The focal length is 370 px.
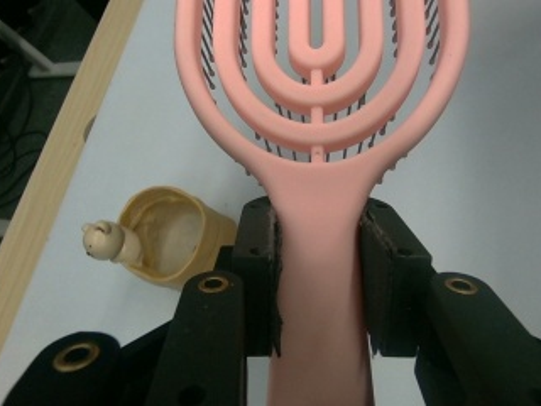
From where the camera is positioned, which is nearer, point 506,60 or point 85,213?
point 506,60

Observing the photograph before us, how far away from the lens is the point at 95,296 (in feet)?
1.16

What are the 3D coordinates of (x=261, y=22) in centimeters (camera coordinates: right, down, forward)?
(-0.3, -5.1, 10.4)

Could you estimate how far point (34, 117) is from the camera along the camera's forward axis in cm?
167.3

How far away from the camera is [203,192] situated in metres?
0.36

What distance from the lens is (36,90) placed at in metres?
1.74

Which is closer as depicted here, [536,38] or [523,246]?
[523,246]

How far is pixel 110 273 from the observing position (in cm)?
35.6

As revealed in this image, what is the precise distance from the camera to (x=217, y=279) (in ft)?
0.23

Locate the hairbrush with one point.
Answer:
(322, 83)

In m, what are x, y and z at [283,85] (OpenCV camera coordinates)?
(0.003, -0.029, 0.090)

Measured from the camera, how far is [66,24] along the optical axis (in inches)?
74.01

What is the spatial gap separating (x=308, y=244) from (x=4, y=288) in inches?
18.57

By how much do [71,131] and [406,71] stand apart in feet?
1.64

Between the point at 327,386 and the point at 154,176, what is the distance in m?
0.34

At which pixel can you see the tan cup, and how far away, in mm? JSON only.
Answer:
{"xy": [164, 246], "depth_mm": 293}

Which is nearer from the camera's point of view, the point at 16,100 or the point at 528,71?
the point at 528,71

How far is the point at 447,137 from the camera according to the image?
0.973 feet

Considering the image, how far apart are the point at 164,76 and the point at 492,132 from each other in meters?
0.35
